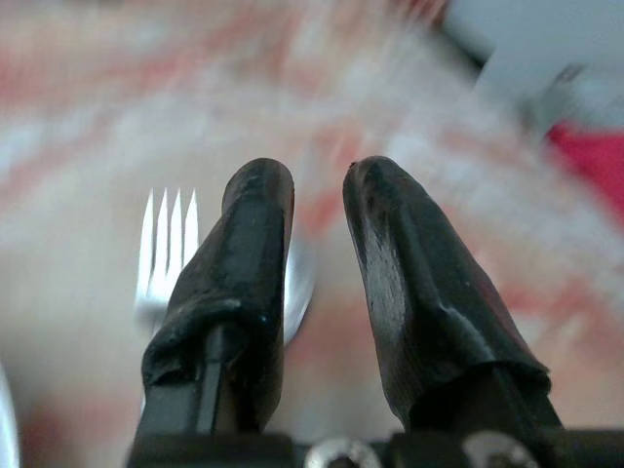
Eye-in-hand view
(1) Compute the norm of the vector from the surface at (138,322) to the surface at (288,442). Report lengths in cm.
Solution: Roughly 10.7 cm in a straight line.
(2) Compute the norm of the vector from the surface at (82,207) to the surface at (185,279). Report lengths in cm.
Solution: Roughly 14.2 cm in a straight line.
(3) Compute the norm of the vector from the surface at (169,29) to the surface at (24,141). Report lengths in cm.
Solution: Roughly 16.8 cm in a straight line.
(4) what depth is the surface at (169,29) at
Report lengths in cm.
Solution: It's roughly 32.5 cm from the lens.
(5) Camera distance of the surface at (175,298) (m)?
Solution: Roughly 0.070 m from the viewpoint.
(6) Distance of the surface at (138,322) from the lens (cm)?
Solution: 14.6 cm or so.
